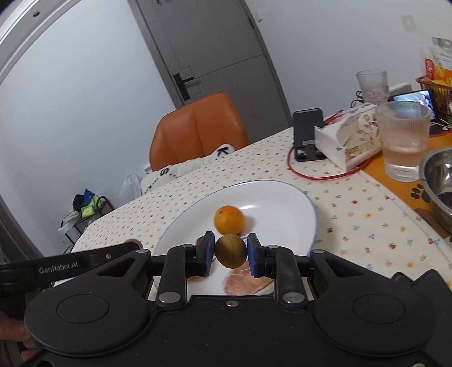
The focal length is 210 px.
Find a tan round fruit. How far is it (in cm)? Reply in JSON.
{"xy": [229, 246], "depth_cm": 12.3}
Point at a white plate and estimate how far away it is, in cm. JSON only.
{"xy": [276, 209], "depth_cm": 27.6}
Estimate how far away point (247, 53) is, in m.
1.50
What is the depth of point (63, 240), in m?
1.69
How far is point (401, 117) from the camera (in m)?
0.21
